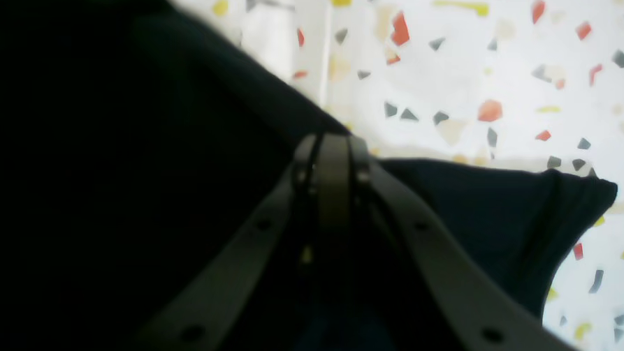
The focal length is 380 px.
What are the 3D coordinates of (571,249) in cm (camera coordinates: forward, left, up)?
(20.0, -14.4, -4.1)

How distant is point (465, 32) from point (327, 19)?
0.226 feet

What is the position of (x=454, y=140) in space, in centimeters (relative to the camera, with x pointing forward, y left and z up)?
(19.6, -7.4, 1.8)

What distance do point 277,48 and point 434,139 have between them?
9.0 cm

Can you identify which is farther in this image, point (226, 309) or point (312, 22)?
point (312, 22)

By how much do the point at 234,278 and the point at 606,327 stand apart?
245 mm

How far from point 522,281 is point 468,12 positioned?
13.7cm

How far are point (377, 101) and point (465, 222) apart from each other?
73 mm

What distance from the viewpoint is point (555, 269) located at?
19.6 centimetres

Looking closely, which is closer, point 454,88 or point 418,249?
point 418,249

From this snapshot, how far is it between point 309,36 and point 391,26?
0.04 m

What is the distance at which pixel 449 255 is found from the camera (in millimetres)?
73

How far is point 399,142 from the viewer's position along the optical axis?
196 mm

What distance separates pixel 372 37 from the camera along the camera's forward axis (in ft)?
0.62

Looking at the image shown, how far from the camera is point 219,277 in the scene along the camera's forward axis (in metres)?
0.07

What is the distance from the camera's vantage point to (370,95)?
0.19 meters

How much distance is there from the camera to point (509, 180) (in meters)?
0.19

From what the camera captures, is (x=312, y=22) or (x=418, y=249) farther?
(x=312, y=22)

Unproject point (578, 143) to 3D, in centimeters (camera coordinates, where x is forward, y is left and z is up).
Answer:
(19.7, -14.4, 1.7)

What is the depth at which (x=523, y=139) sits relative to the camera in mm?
197

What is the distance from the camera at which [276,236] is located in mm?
81
